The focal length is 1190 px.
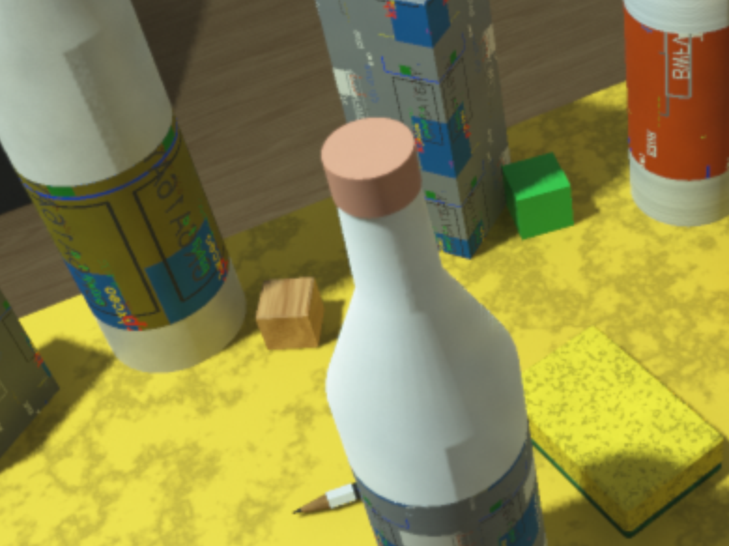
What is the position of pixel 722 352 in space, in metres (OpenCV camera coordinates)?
(0.207, 0.046, 0.670)

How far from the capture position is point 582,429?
0.618 metres

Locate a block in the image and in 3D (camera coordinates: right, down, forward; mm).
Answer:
(290,313), at (-43, 24, 713)

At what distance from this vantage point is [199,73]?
2.530 m

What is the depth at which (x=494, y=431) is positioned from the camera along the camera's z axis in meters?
0.445

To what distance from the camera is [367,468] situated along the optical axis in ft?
1.512

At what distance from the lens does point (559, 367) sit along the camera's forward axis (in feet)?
2.130

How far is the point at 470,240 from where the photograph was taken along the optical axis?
2.461ft

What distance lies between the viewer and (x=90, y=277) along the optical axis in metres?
0.689

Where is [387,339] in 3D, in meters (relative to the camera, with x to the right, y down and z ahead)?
(0.008, 0.023, 0.421)

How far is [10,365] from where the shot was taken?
27.88 inches

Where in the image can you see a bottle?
(434,421)

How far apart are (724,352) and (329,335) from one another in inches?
9.40
